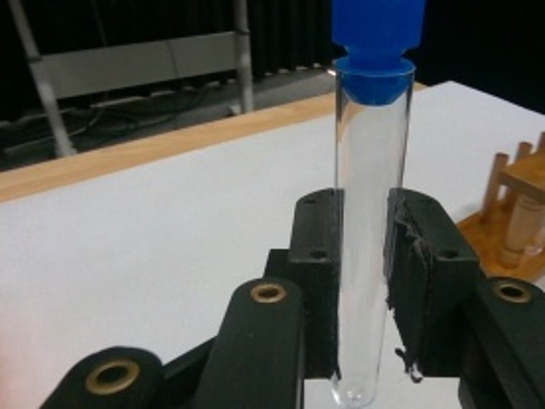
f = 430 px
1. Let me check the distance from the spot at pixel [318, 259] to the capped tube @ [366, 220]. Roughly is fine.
1 centimeter
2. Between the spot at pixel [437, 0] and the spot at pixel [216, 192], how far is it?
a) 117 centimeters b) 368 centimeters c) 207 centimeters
a
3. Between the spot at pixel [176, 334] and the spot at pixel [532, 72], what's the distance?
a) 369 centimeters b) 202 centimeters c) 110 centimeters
c
